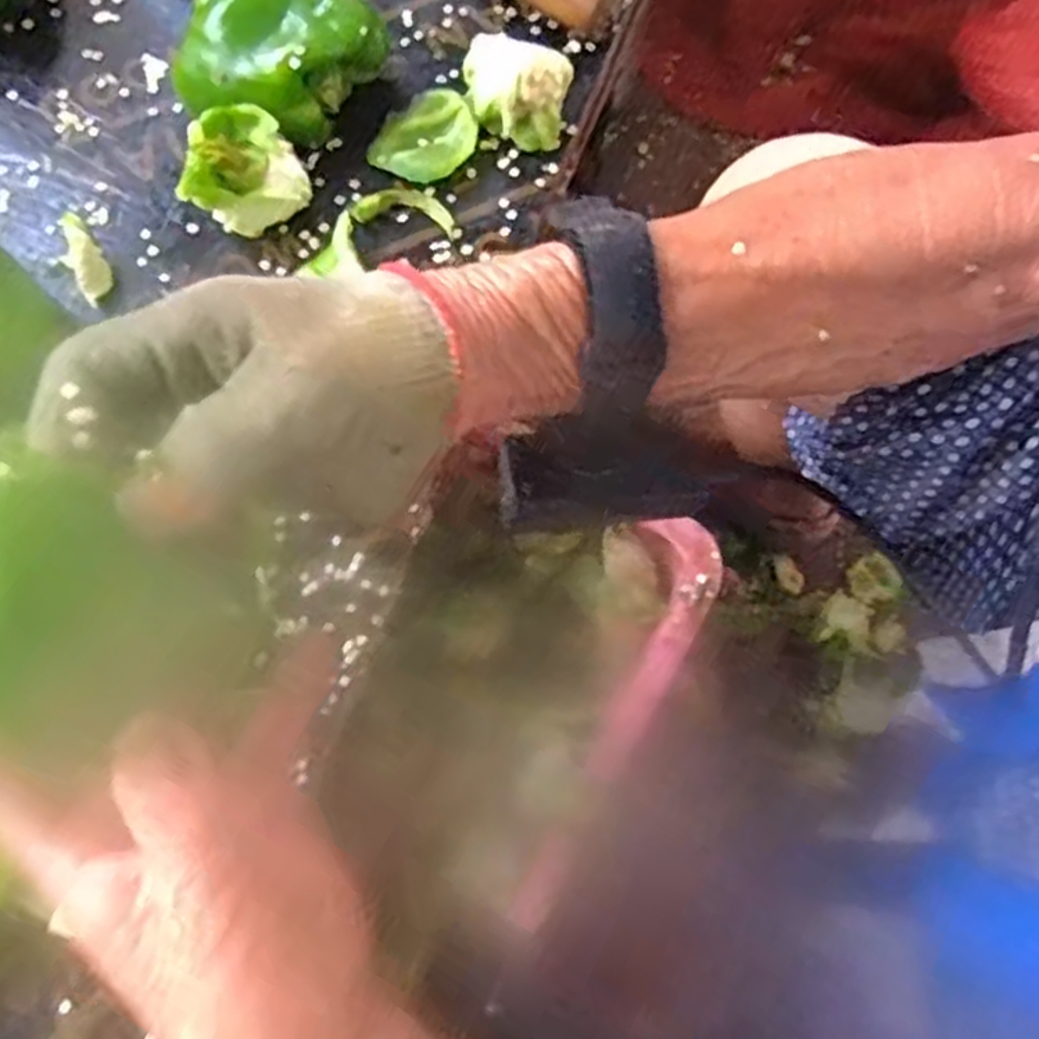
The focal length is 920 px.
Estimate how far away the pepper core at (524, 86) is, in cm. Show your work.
Edge pixels: (520, 40), (520, 151)
Real size ≈ 5.1 cm
Apparent size = 151 − 40 = 111 px
Distance = focal length × real size / apparent size = 920 × 5.1 / 111 = 42.3 cm
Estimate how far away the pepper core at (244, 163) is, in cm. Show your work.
Edge pixels: (176, 187), (312, 187)
Real size ≈ 6.2 cm
Apparent size = 312 − 176 = 136 px
Distance = focal length × real size / apparent size = 920 × 6.2 / 136 = 41.9 cm
